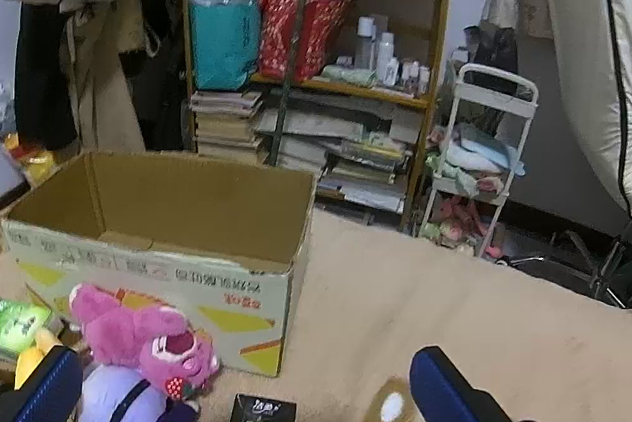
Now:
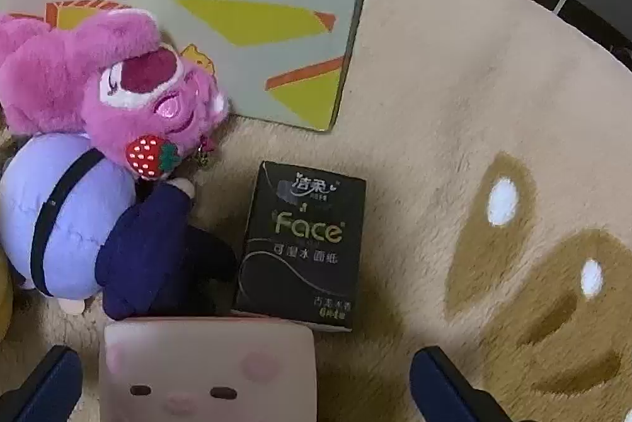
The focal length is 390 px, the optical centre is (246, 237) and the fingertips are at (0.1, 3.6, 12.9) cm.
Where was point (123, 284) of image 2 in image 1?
out of view
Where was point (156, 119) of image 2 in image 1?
[182, 369]
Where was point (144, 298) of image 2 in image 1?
out of view
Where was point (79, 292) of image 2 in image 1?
out of view
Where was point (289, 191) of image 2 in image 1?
[251, 410]
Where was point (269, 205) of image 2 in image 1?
[239, 417]
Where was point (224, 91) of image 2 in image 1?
[217, 353]
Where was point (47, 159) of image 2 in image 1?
[120, 381]
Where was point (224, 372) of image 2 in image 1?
out of view
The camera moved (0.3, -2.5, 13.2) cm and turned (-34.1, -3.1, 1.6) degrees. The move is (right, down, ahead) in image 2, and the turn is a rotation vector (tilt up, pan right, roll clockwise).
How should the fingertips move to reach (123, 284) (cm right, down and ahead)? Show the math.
Match in image 1: out of view, so can't triangulate
Estimated depth ~ 13.8 cm
Right of the camera ~ -4.5 cm
Down from the camera ~ 1.7 cm
Offset = (right, down, depth) - fingertips = (-4.5, 1.7, 13.8) - (0.1, 3.6, 12.9) = (-4.6, -1.9, 0.9) cm
Is that point where the fingertips would close? maybe
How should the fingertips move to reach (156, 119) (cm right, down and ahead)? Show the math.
Match in image 1: (182, 369)
Lens distortion: small
Corrected for the turn = (182, 369) rotated by (34.1, 3.1, -1.6) degrees = (205, 131)
Parallax in x = 205 - 156 = 49 px
Pixels from centre = 205 - 246 = -41 px
Depth = (focal length * move right - pixels from centre * move ahead) / parallax = (390 * 0.3 - (-41) * 13.2) / 49 = (117 - (-541.2)) / 49 = 658.2 / 49 = 13.4 cm
Right of the camera ~ -3.3 cm
Down from the camera ~ -4.3 cm
Offset = (right, down, depth) - fingertips = (-3.3, -4.3, 13.4) - (0.1, 3.6, 12.9) = (-3.4, -7.9, 0.5) cm
Is that point where the fingertips would close? no
